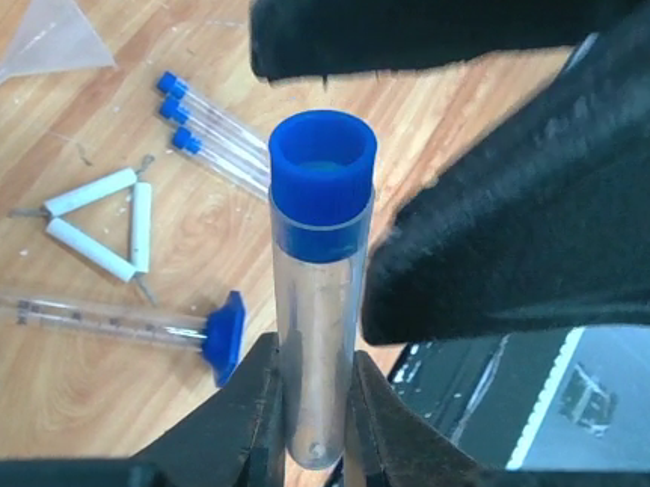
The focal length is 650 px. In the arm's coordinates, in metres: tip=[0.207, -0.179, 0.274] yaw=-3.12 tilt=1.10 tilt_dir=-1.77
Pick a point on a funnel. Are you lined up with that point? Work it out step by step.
Funnel: pixel (56, 42)
Where the gripper would land if it went straight down: (316, 356)
Gap right in the picture: about -0.068 m
Gap up in the picture: about 0.190 m
Picture right, in the arm's axes = (cos(yaw), sin(yaw)) = (cos(-3.12), sin(-3.12)) = (-1.000, -0.022)
Picture up, in the arm's axes = (-sin(yaw), cos(yaw)) = (0.022, -1.000)
Move = gap right * picture right + gap up * picture up = -0.068 * (-1.000, -0.022) + 0.190 * (0.022, -1.000) = (0.072, -0.189) m
Goal = tip + move = (0.207, -0.179) + (0.072, -0.189) = (0.279, -0.368) m
Distance to move = sqrt(0.072^2 + (-0.189)^2) = 0.202 m
Lined up (within 0.02 m)? 0.202 >= 0.02, so no
